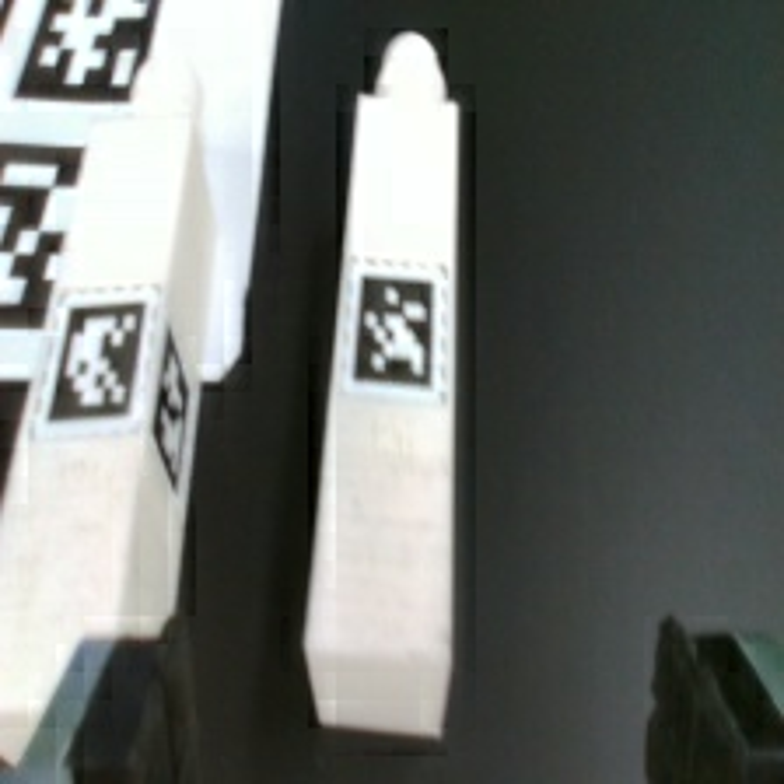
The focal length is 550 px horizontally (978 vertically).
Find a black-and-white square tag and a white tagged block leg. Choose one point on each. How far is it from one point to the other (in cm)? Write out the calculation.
Black-and-white square tag: at (82, 50), depth ~ 22.6 cm
White tagged block leg: at (379, 607), depth ~ 11.6 cm
Gap across the image ~ 16.2 cm
Depth gap = 22.6 - 11.6 = 11.0 cm
Total distance = sqrt(gap across the image**2 + depth gap**2) = sqrt(16.2**2 + 11.0**2) = 19.6 cm
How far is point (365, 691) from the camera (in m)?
0.121
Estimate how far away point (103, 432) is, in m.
0.134
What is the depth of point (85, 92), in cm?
21.8
